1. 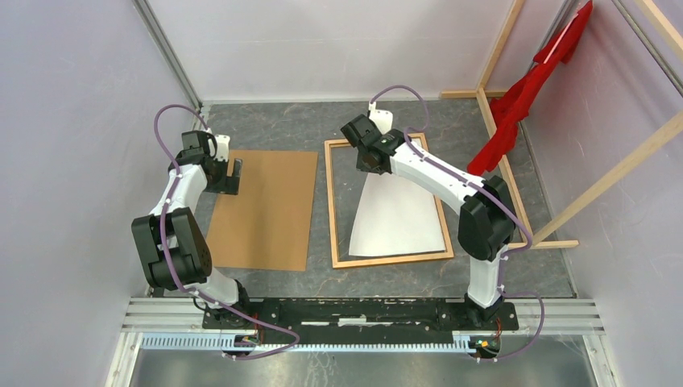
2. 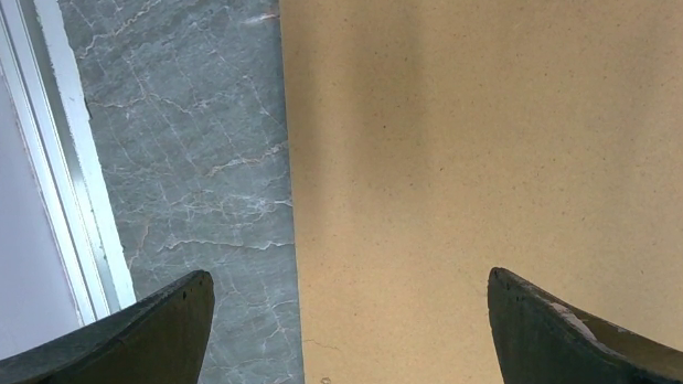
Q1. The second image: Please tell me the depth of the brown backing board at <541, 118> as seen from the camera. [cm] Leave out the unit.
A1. 19

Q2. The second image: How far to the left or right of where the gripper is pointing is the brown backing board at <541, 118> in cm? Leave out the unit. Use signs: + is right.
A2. +8

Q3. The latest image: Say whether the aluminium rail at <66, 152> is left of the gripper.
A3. yes

